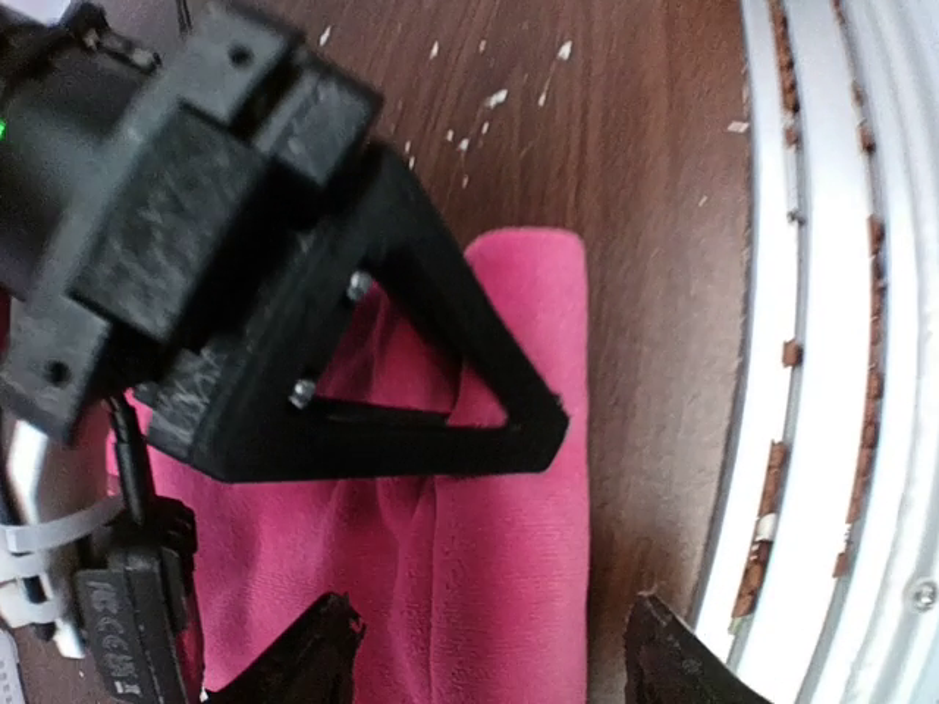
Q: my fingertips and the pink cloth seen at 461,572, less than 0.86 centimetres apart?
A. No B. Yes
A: A
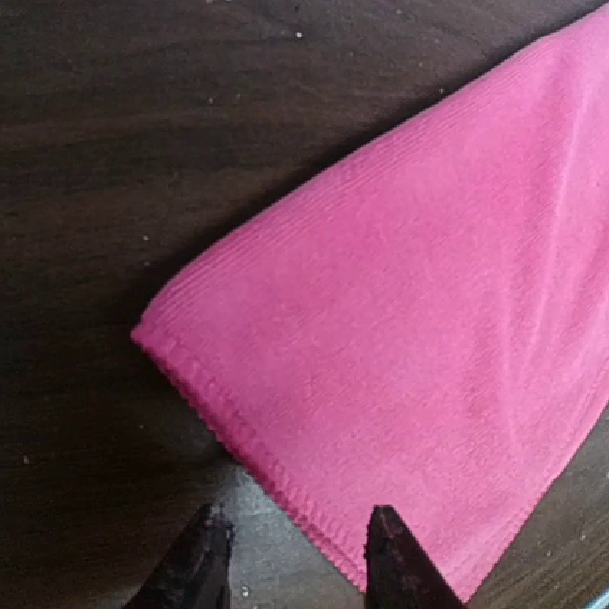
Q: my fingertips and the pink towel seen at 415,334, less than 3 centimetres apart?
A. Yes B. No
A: B
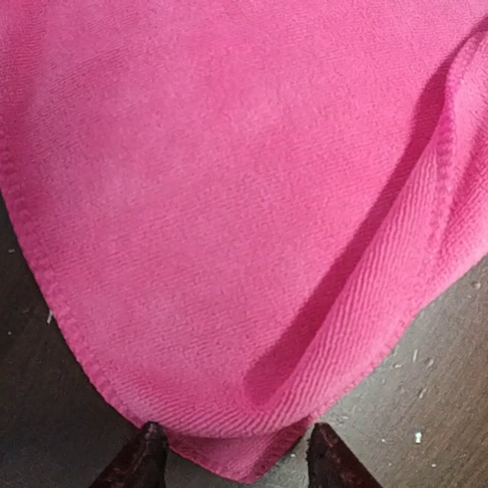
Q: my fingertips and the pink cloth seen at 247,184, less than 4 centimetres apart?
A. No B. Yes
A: A
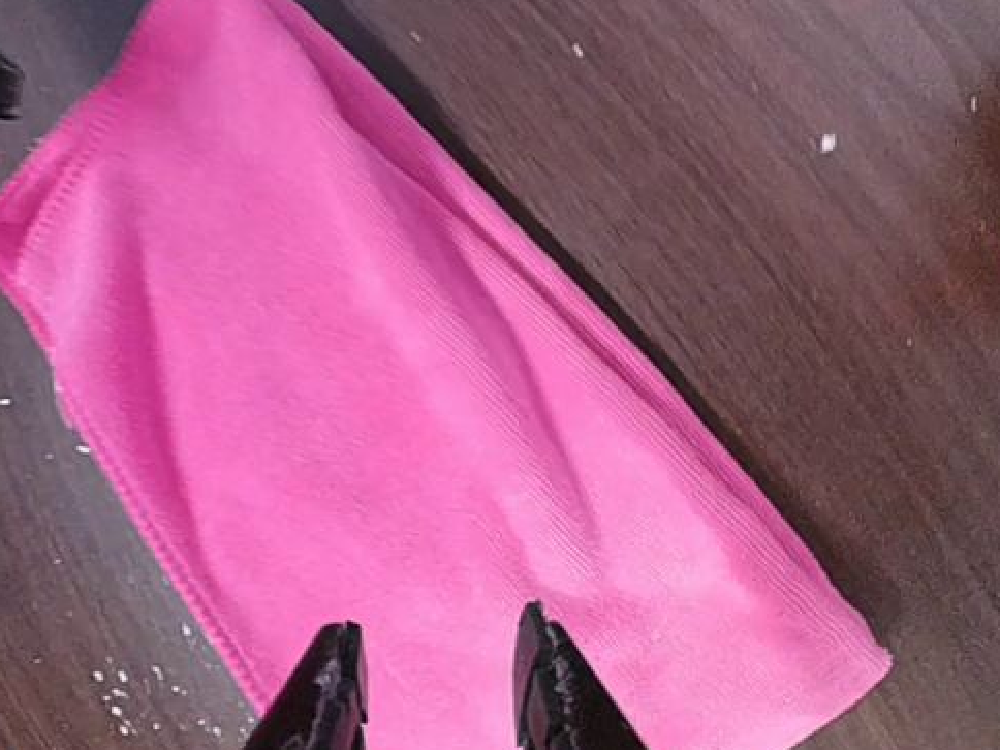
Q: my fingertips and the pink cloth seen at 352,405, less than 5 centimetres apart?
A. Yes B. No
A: B
